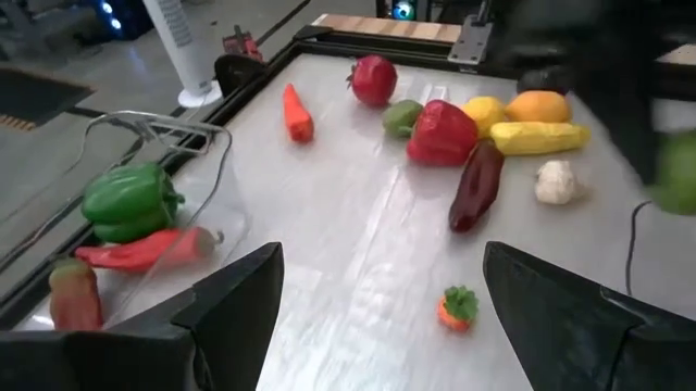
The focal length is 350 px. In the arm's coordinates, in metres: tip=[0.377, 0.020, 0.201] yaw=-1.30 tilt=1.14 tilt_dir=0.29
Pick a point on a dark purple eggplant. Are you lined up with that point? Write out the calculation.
Dark purple eggplant: at (476, 187)
Going straight down, the gripper lands: below the image
Gap right in the image ≈ 0.111 m
Gap up in the image ≈ 0.202 m
Image right, in the arm's axes = (cos(yaw), sin(yaw)) = (cos(-1.30), sin(-1.30)) = (0.267, -0.964)
Image up, in the arm's axes = (-sin(yaw), cos(yaw)) = (0.964, 0.267)
Move = gap right · image right + gap up · image up = 0.111 · (0.267, -0.964) + 0.202 · (0.964, 0.267) = (0.224, -0.053) m
Goal = tip + move = (0.377, 0.020) + (0.224, -0.053) = (0.601, -0.033) m
Length of the move = √(0.224² + (-0.053)²) = 0.230 m
Lined up (within 0.02 m)? 0.230 ≥ 0.02, so no
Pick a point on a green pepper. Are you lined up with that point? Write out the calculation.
Green pepper: at (129, 200)
Going straight down, the gripper lands: below the image
Gap right in the image ≈ -0.233 m
Gap up in the image ≈ 0.176 m
Image right, in the arm's axes = (cos(yaw), sin(yaw)) = (cos(-1.30), sin(-1.30)) = (0.267, -0.964)
Image up, in the arm's axes = (-sin(yaw), cos(yaw)) = (0.964, 0.267)
Move = gap right · image right + gap up · image up = -0.233 · (0.267, -0.964) + 0.176 · (0.964, 0.267) = (0.107, 0.272) m
Goal = tip + move = (0.377, 0.020) + (0.107, 0.272) = (0.484, 0.292) m
Length of the move = √(0.107² + 0.272²) = 0.292 m
Lined up (within 0.02 m)? 0.292 ≥ 0.02, so no
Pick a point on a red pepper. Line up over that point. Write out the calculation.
Red pepper: at (442, 133)
Going straight down, the gripper lands: below the image
Gap right in the image ≈ 0.083 m
Gap up in the image ≈ 0.264 m
Image right, in the arm's axes = (cos(yaw), sin(yaw)) = (cos(-1.30), sin(-1.30)) = (0.267, -0.964)
Image up, in the arm's axes = (-sin(yaw), cos(yaw)) = (0.964, 0.267)
Move = gap right · image right + gap up · image up = 0.083 · (0.267, -0.964) + 0.264 · (0.964, 0.267) = (0.277, -0.010) m
Goal = tip + move = (0.377, 0.020) + (0.277, -0.010) = (0.654, 0.010) m
Length of the move = √(0.277² + (-0.010)²) = 0.277 m
Lined up to begin with (within 0.02 m)? 0.277 ≥ 0.02, so no
